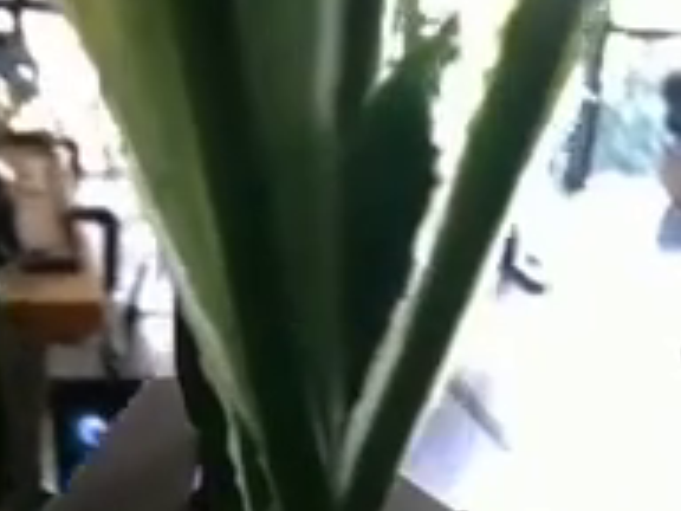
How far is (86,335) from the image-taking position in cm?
160.2

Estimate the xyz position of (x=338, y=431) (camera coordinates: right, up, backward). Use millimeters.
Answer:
(0, -12, -77)

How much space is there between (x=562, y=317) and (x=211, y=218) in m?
4.374

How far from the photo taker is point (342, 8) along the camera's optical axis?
0.076 metres

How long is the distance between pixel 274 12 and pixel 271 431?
27 mm

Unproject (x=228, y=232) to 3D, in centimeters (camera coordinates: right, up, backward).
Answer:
(-0.7, 0.2, -7.5)

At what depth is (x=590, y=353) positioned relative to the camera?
4.056 meters

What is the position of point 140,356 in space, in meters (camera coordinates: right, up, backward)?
(-0.417, -0.208, -2.355)

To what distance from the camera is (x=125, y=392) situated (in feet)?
7.326

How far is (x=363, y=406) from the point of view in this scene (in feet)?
0.255

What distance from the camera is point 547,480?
10.344 feet

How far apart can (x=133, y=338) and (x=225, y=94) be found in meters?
2.416

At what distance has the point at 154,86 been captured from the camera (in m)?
0.073

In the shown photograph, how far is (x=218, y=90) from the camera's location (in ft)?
0.241

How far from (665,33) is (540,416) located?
2.292 m

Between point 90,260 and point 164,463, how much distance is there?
170.6 cm

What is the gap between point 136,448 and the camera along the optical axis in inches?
3.38
